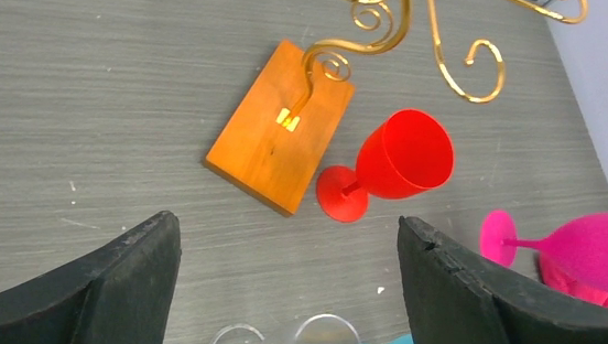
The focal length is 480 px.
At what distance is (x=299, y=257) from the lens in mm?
559

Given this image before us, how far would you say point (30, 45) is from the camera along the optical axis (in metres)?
0.512

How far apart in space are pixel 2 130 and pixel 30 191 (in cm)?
7.0

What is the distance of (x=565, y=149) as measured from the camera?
0.831 m

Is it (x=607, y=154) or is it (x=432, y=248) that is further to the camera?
(x=607, y=154)

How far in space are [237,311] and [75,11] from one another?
393 mm

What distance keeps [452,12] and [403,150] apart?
425 millimetres

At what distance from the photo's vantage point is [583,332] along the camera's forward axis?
0.054 meters

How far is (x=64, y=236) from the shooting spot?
0.464 meters

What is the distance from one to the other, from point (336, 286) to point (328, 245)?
0.049 m

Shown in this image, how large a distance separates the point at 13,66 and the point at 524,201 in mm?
718

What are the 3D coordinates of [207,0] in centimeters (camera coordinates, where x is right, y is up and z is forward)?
(-13.0, 23.0, 63.1)

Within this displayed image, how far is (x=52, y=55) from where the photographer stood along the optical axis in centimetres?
51.9

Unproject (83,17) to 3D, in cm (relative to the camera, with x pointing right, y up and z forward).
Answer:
(-26.1, 18.3, 54.9)

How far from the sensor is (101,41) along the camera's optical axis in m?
0.549

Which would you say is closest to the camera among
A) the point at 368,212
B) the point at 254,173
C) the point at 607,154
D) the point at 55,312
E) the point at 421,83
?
the point at 55,312

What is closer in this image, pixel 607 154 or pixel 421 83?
pixel 421 83

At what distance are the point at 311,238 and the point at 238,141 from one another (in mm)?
144

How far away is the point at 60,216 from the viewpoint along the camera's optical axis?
469 millimetres

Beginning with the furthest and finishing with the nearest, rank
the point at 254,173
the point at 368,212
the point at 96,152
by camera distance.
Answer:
the point at 368,212
the point at 254,173
the point at 96,152

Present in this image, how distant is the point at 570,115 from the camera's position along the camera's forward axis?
87.3 centimetres

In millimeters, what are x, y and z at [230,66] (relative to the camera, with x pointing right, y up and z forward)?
(-95, 136, 610)

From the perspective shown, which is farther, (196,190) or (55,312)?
(196,190)
